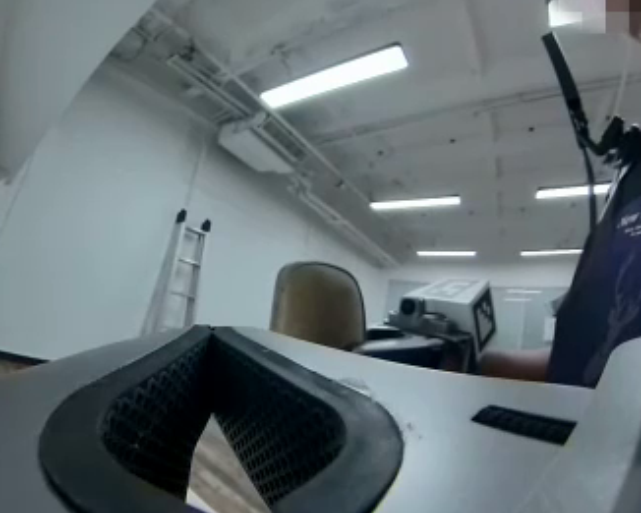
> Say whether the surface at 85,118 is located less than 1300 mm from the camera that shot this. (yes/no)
no
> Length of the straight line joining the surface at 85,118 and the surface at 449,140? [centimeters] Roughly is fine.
461
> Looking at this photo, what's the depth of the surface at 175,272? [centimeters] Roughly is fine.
335
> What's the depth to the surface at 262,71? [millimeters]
2910
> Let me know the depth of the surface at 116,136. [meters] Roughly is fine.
2.54
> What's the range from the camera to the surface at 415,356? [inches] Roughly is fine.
11
